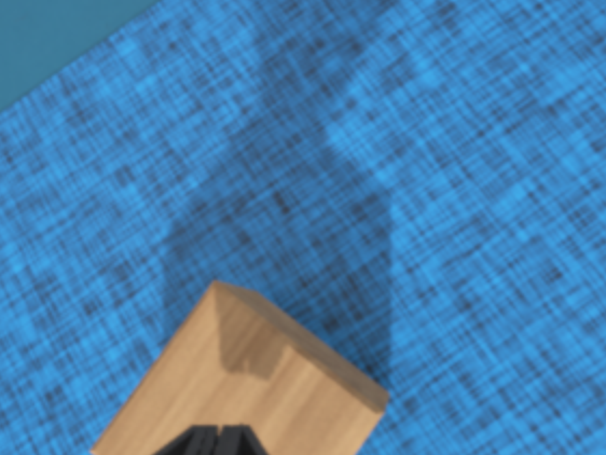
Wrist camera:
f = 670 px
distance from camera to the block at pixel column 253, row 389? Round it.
16cm

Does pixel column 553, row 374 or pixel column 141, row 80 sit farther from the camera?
pixel column 141, row 80

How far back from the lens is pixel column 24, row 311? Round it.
23cm

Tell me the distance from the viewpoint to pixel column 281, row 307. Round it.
22cm

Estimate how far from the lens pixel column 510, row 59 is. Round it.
22cm

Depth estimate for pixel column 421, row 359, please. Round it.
21cm

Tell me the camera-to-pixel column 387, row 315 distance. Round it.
21cm

